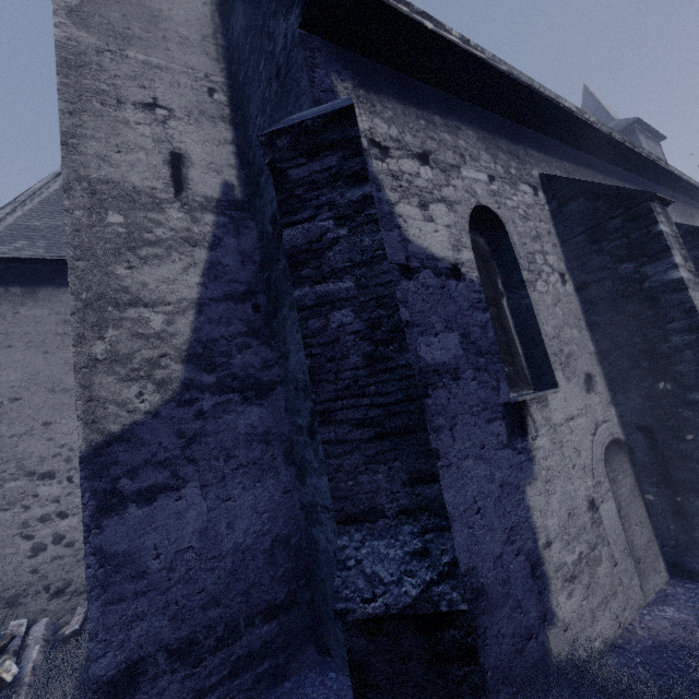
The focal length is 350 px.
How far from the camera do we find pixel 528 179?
5.61 m

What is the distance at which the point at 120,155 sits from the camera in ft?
16.2

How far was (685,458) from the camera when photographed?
4586mm

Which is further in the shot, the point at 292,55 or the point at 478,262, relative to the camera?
the point at 478,262

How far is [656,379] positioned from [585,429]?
4.07 ft

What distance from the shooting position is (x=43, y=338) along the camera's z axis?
7.30m

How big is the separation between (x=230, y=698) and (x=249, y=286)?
202 inches

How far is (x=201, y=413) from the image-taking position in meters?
4.58

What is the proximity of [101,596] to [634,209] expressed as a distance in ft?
26.2

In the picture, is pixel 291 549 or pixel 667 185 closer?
pixel 291 549

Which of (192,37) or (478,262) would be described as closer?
(478,262)

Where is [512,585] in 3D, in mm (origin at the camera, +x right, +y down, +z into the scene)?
(1581, 2290, 3385)

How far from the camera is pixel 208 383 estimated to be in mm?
4711

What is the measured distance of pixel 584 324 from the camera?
5.35 metres

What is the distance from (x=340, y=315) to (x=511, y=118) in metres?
5.78

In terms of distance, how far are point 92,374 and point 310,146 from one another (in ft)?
12.1

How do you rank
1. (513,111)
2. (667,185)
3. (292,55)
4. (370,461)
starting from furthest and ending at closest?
(667,185), (513,111), (292,55), (370,461)

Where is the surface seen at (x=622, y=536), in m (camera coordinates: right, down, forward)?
(3.48, 2.39, 4.46)

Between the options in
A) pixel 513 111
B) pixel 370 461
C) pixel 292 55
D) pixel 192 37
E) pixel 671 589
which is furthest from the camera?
pixel 192 37

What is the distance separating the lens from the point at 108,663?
3.55 metres

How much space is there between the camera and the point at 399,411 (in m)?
1.97

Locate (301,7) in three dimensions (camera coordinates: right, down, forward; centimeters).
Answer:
(-50, -363, 370)

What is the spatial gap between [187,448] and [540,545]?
13.8 feet
